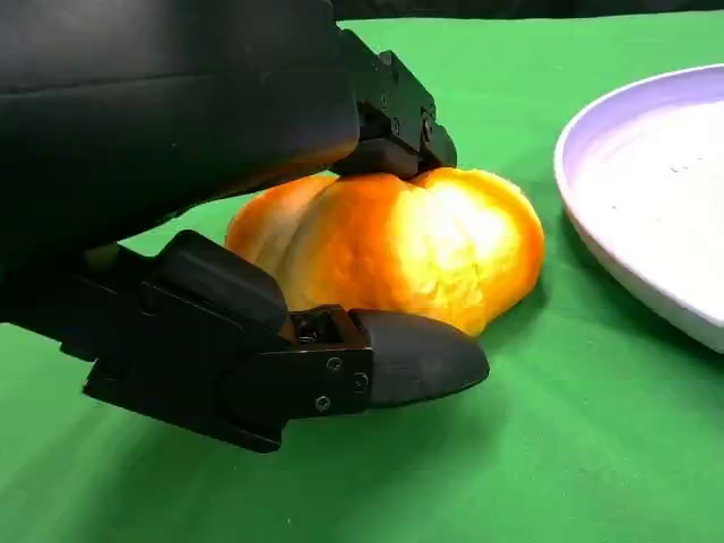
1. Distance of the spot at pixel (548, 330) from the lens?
136 millimetres
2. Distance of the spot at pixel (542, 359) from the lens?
128 millimetres
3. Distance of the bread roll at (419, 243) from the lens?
115 millimetres
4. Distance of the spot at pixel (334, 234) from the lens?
119 millimetres
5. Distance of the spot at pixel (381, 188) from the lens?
122 millimetres
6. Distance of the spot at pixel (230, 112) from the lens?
65 millimetres
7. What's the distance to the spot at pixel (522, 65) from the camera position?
330 millimetres
